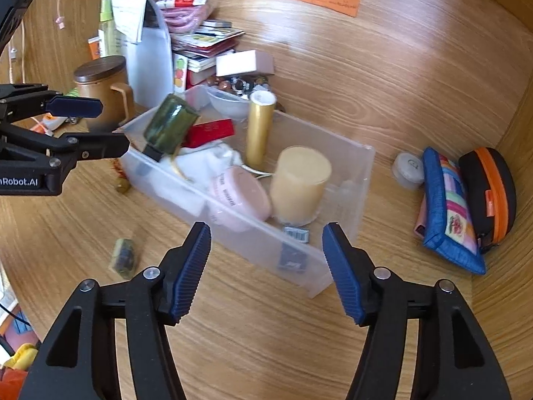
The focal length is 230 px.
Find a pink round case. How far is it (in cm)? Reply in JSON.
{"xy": [241, 200], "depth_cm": 19.8}
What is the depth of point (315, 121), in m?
0.411
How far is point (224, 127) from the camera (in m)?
0.263
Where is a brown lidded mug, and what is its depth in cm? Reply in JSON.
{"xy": [105, 89], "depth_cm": 25.8}
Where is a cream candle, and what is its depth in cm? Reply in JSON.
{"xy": [299, 183], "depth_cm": 21.0}
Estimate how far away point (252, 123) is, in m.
0.247
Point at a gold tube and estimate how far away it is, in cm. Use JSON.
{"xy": [259, 130], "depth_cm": 24.7}
